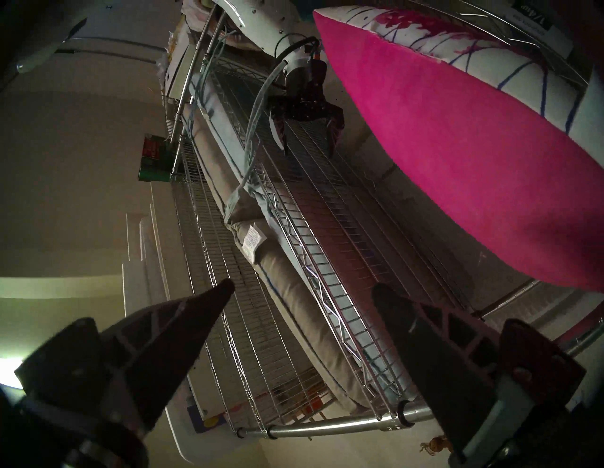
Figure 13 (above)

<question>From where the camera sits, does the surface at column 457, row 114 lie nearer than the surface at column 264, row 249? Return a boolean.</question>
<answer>true</answer>
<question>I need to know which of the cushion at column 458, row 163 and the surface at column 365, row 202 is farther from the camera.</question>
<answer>the surface at column 365, row 202</answer>
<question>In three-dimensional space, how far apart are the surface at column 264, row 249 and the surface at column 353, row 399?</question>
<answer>about 33.8 cm</answer>
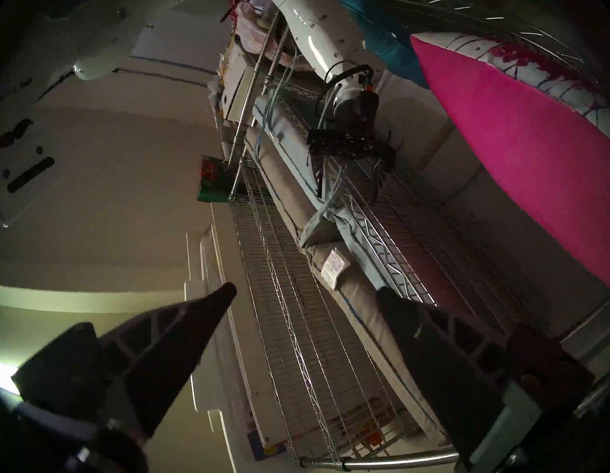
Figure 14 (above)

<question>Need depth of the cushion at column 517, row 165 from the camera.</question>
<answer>about 20.7 cm</answer>
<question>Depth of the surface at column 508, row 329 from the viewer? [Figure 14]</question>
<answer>about 39.8 cm</answer>
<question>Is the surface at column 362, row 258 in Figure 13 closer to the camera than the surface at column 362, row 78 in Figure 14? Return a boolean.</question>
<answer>false</answer>
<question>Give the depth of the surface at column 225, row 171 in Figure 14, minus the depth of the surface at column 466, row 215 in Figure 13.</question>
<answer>123.2 cm</answer>
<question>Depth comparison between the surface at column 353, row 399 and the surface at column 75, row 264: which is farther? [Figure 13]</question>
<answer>the surface at column 75, row 264</answer>
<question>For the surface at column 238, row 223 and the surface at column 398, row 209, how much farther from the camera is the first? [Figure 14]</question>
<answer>about 60.8 cm</answer>
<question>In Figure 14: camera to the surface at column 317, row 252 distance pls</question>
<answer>about 58.1 cm</answer>
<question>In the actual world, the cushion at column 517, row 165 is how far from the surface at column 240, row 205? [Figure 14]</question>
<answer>about 120.2 cm</answer>
